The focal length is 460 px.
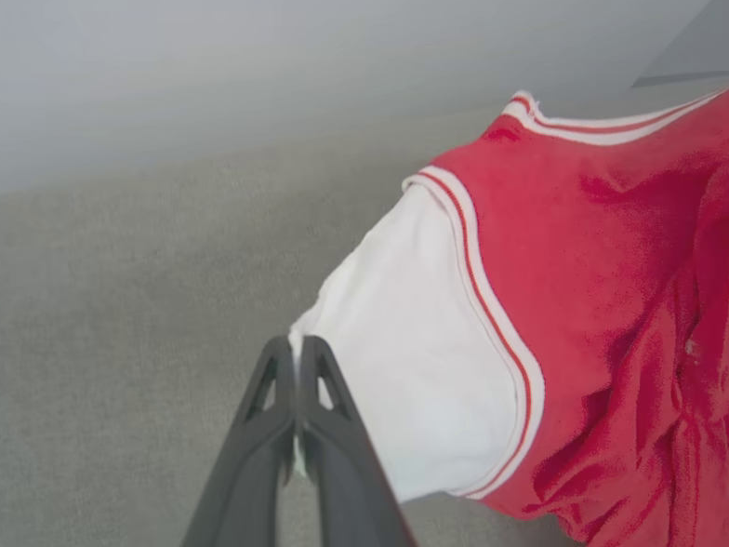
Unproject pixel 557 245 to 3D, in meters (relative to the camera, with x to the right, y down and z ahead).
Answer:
(0.089, -0.013, 0.228)

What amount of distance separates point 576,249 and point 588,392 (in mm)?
66

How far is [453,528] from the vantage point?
0.273 m

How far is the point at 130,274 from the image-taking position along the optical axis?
0.940 feet

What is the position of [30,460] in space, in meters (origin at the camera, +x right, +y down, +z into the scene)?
(-0.194, 0.110, 0.241)

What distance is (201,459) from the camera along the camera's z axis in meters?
0.257

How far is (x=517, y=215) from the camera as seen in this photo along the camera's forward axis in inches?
8.63

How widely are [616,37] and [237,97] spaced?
18.26 inches

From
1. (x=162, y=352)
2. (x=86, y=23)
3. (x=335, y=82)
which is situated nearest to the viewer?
(x=162, y=352)

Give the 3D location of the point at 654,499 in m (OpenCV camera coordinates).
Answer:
(0.134, 0.105, 0.226)

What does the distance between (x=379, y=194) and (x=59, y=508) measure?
11.18 inches

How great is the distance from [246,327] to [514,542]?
204 mm

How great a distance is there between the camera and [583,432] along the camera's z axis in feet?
0.729

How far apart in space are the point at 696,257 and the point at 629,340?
0.166 ft

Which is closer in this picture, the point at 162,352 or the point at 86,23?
the point at 162,352

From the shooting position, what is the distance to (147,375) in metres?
0.267

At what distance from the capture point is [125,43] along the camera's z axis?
37.4 cm

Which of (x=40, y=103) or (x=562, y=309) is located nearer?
(x=562, y=309)

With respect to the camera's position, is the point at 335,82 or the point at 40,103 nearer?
the point at 40,103

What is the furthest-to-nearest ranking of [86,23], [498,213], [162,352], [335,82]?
[335,82] > [86,23] > [162,352] > [498,213]

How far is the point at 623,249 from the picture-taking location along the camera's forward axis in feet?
0.784

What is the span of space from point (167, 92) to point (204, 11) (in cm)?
9.9

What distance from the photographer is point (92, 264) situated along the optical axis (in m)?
0.285
